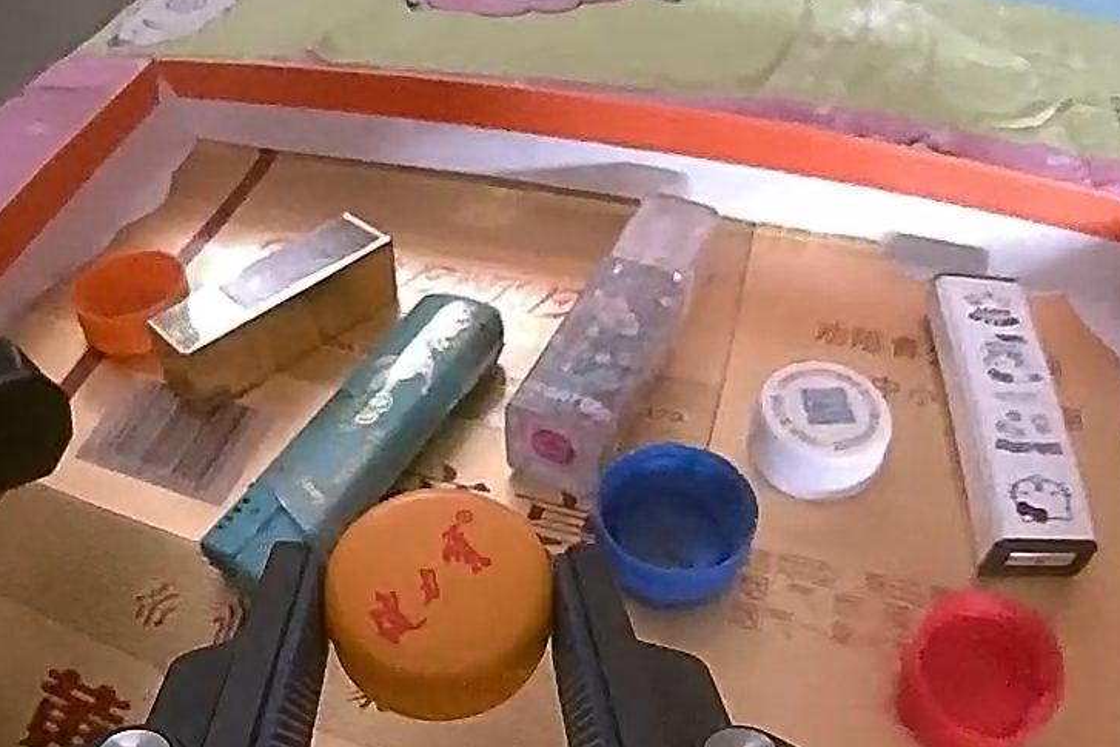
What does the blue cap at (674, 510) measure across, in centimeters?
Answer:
3.0
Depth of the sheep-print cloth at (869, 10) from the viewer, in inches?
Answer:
13.2
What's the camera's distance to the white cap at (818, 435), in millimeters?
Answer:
178
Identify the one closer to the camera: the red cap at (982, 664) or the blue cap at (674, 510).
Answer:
red cap
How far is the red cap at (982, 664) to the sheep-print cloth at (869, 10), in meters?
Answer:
0.276
